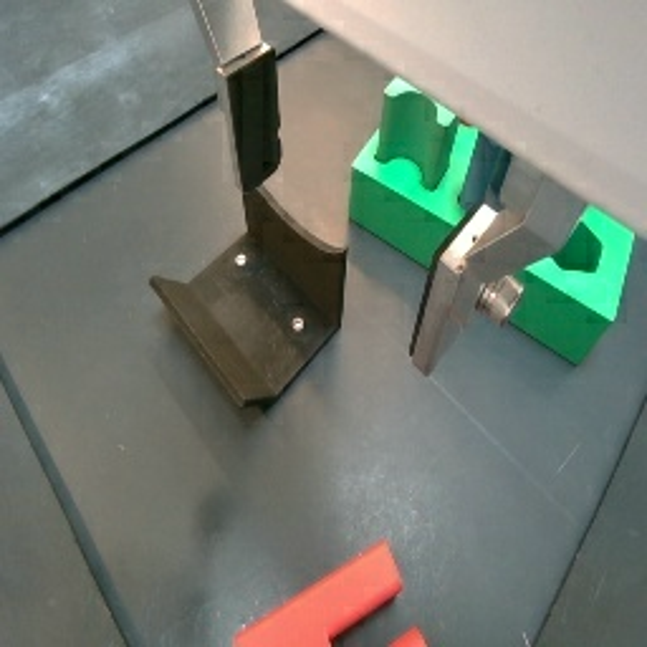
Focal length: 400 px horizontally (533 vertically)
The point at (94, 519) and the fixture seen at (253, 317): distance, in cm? My estimate is 16.2 centimetres.
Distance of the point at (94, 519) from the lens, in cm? Maybe 27.4 centimetres.
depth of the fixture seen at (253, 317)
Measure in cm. About 33.9 centimetres from the camera.
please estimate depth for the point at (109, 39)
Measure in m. Its depth is about 0.427 metres.
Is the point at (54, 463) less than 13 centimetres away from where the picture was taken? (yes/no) No
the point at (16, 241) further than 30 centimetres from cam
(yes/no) Yes
